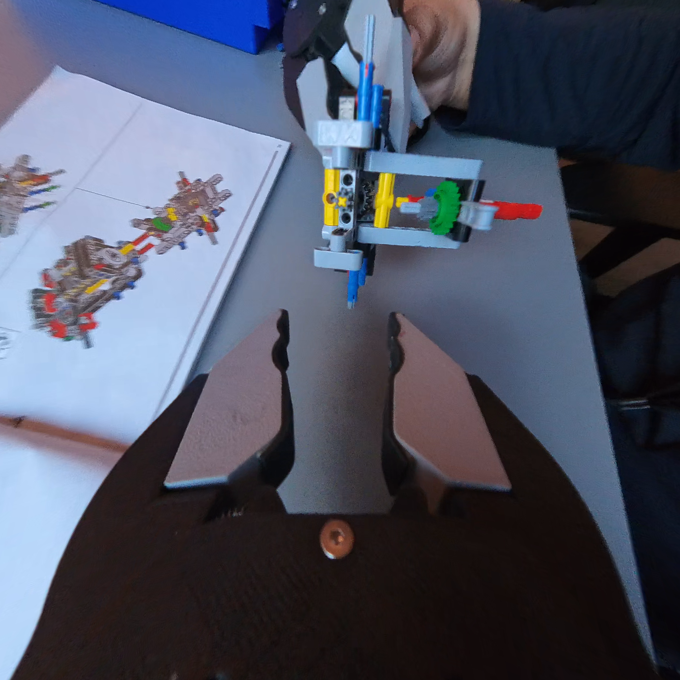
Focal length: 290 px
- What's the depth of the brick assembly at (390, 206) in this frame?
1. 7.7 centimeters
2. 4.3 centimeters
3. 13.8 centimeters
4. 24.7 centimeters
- 3
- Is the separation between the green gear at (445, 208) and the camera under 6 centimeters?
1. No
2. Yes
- 1
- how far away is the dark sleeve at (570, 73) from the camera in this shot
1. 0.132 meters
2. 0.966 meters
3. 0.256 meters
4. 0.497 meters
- 3
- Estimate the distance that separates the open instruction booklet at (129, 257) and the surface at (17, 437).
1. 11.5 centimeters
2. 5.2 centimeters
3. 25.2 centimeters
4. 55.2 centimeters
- 1
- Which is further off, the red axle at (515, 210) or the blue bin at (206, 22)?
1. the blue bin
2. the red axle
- 1
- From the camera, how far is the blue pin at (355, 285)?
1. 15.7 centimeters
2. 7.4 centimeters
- 1
